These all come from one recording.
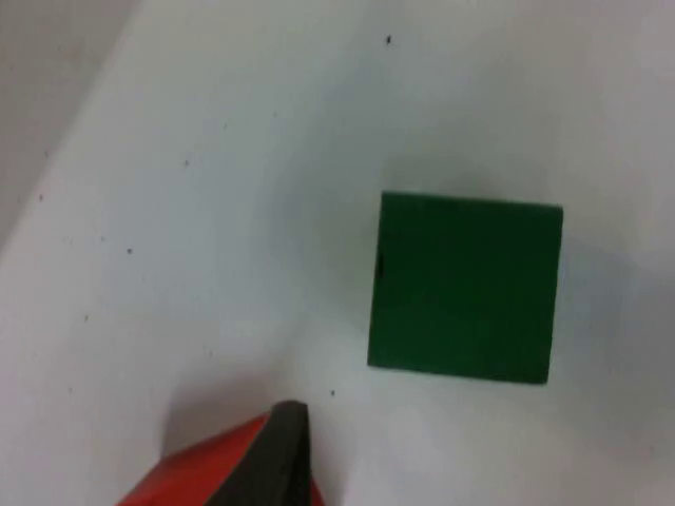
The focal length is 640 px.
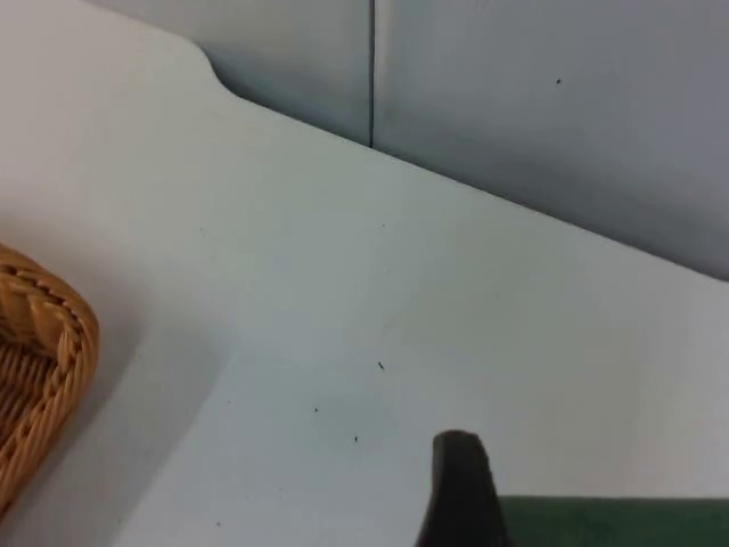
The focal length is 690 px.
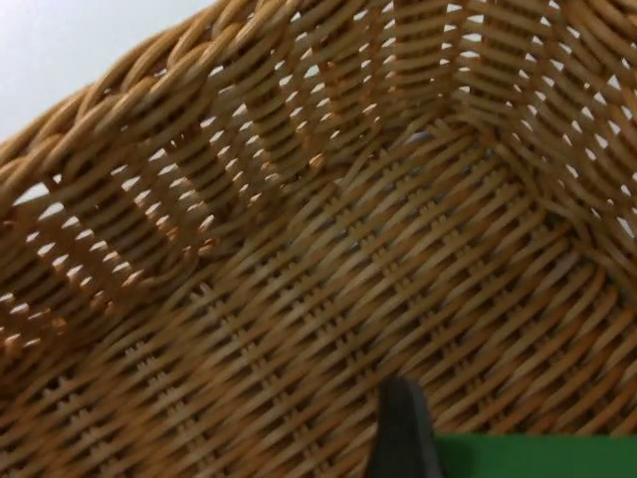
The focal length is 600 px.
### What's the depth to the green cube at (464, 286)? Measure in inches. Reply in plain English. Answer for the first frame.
Somewhere near 6.9 inches.

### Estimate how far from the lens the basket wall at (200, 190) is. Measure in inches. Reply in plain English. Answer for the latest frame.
6.6 inches from the camera.

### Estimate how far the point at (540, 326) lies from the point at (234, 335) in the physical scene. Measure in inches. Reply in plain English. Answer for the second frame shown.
I'd say 7.0 inches.

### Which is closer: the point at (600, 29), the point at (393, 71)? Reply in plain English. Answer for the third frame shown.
I'd say the point at (600, 29).

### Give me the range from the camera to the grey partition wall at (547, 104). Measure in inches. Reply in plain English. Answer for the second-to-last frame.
Approximately 15.6 inches.

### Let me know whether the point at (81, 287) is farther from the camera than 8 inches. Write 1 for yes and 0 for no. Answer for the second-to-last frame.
1

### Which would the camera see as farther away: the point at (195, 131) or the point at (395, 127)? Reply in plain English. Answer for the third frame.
Farther: the point at (395, 127)

